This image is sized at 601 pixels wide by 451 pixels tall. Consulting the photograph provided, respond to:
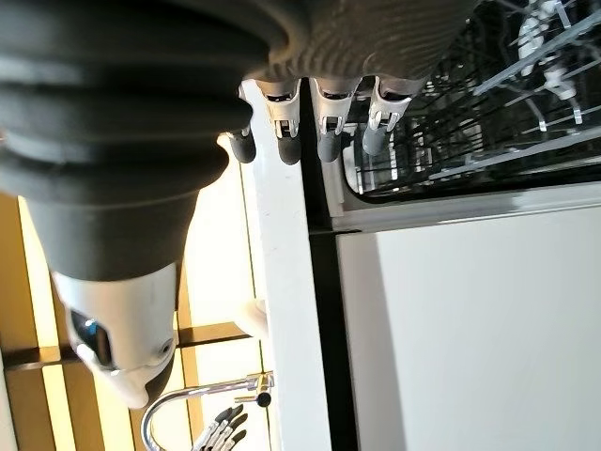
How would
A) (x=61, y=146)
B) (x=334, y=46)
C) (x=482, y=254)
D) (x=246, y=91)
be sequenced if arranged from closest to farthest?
(x=61, y=146)
(x=334, y=46)
(x=246, y=91)
(x=482, y=254)

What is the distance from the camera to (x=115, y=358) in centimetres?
7.2

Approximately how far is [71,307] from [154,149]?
1.63 inches

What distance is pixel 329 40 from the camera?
0.209ft

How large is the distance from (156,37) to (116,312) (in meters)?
0.054

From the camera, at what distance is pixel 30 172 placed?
0.047 meters

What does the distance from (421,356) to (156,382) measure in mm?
217

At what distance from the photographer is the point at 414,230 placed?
0.241 m

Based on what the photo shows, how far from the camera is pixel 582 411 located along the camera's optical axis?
0.804 ft

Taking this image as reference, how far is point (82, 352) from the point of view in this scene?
0.234 ft

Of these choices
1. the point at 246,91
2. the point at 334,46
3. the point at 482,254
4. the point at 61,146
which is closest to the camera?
the point at 61,146

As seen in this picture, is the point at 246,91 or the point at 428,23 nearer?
the point at 428,23

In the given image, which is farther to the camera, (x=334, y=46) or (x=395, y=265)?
(x=395, y=265)

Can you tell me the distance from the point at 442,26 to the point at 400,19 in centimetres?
1.2

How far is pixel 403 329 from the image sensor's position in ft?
0.774

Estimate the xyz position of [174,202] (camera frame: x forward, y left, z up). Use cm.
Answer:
(5.9, 2.2, 0.8)

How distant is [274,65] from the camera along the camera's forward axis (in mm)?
71

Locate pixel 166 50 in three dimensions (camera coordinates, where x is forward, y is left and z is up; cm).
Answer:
(4.3, 1.8, 2.8)

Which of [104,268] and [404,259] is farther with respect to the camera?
[404,259]

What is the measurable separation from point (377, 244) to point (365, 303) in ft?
0.157

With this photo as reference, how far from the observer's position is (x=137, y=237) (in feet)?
0.189

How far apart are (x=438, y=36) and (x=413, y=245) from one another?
19.2 cm

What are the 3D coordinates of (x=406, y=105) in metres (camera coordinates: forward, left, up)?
(0.133, -0.054, 0.061)
